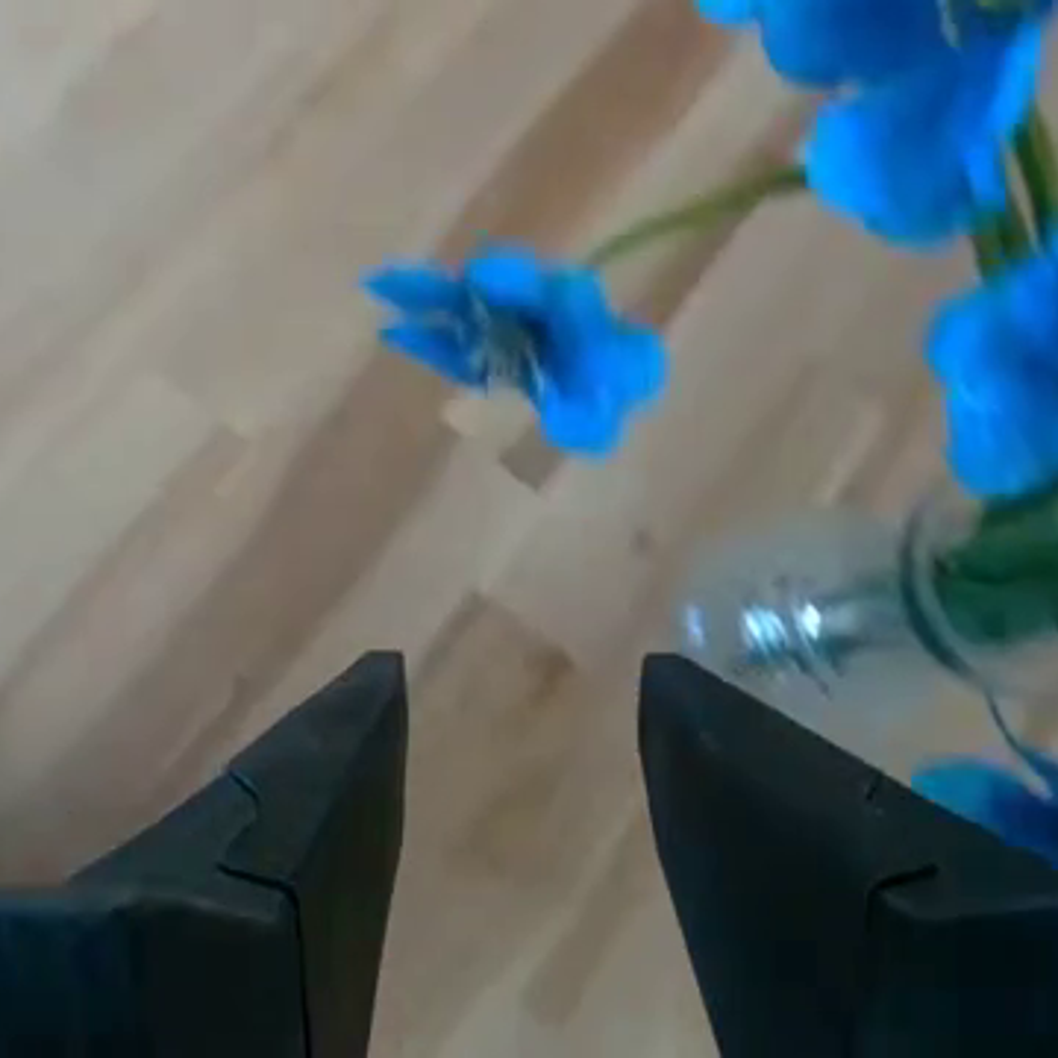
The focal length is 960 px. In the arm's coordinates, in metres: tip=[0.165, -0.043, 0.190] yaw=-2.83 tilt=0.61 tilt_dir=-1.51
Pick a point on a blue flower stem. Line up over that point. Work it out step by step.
Blue flower stem: pixel (724, 204)
Spot straight below the gripper: (372, 749)
Error right in the image ≈ 0.135 m
Error up in the image ≈ 0.210 m
Image right, in the arm's axes = (cos(yaw), sin(yaw)) = (cos(-2.83), sin(-2.83)) = (-0.952, -0.307)
Image up, in the arm's axes = (-sin(yaw), cos(yaw)) = (0.307, -0.952)
Move = error right · image right + error up · image up = 0.135 · (-0.952, -0.307) + 0.210 · (0.307, -0.952) = (-0.064, -0.241) m
Target = tip + move = (0.165, -0.043) + (-0.064, -0.241) = (0.101, -0.284) m
Length of the move = √((-0.064)² + (-0.241)²) = 0.249 m
Lined up before moving (within 0.02 m)? 0.249 ≥ 0.02, so no
